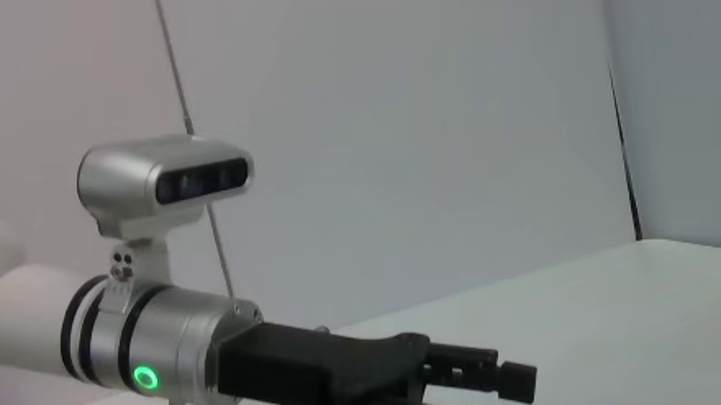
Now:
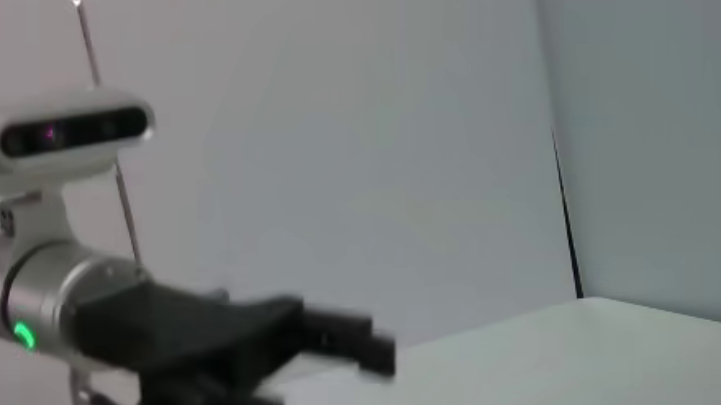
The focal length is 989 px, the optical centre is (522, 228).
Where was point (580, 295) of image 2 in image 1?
[640, 237]
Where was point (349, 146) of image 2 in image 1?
[409, 92]
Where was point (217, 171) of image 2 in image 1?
[281, 118]
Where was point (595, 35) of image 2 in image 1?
out of view
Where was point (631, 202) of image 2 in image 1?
[692, 141]
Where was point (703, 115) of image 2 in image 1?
out of view
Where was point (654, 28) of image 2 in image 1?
out of view
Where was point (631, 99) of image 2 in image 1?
[691, 35]
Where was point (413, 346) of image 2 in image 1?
[477, 290]
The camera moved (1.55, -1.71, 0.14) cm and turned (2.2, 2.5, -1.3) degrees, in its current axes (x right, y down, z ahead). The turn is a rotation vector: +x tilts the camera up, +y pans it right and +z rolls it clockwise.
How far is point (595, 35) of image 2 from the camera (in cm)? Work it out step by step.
Match in image 1: out of view, so can't triangulate
Depth by eye ≈ 88.7 cm
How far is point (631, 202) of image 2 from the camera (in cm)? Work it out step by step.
Match in image 1: (692, 141)
Lens distortion: small
Corrected for the turn = (692, 141) rotated by (-2.2, -2.5, 1.3) degrees = (649, 183)
Parallax in y = 183 − 202 = -19 px
Pixels from centre = 183 − 228 = -45 px
Depth = (focal length × move down − pixels from centre × move ahead) / parallax = (989 × (-1.71) − (-45) × 0.14) / (-19) = (-1691.19 − (-6.3)) / (-19) = -1684.89 / (-19) = 88.7 cm
